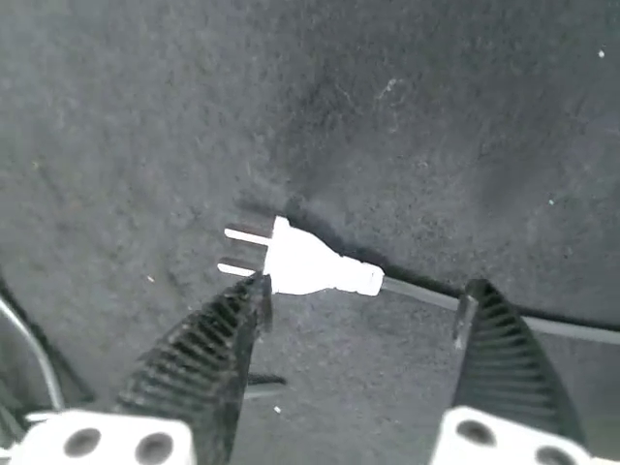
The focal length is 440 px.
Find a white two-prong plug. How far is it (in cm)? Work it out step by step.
Location: (310, 266)
Edge pixels: (284, 294), (315, 236)
Size in the image = √((315 - 284)² + (294 - 236)²) = 66 px
Actual size ≈ 2.2 cm
Depth = focal length × actual size / size in the image = 440 × 2.2 / 66 = 14.7 cm
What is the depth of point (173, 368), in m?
0.090
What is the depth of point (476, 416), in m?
0.076
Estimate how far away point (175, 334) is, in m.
0.099
